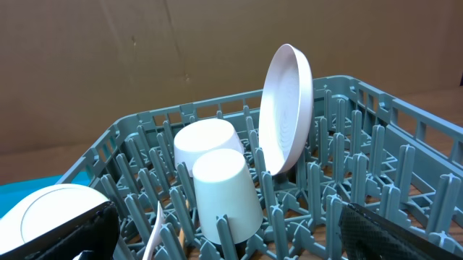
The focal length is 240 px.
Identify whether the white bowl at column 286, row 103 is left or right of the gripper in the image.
Right

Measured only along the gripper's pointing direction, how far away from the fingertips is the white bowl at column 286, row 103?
Roughly 26.7 centimetres

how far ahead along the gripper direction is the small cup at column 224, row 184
Roughly 11.2 centimetres

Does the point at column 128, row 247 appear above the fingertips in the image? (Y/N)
N

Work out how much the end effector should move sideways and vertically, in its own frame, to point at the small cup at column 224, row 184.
Left 0.5 centimetres, down 7.2 centimetres

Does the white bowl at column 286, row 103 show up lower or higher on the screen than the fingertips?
Higher

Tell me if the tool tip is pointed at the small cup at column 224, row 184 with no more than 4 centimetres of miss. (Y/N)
N

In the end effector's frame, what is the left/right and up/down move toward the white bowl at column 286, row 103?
Right 8.5 centimetres, down 4.1 centimetres

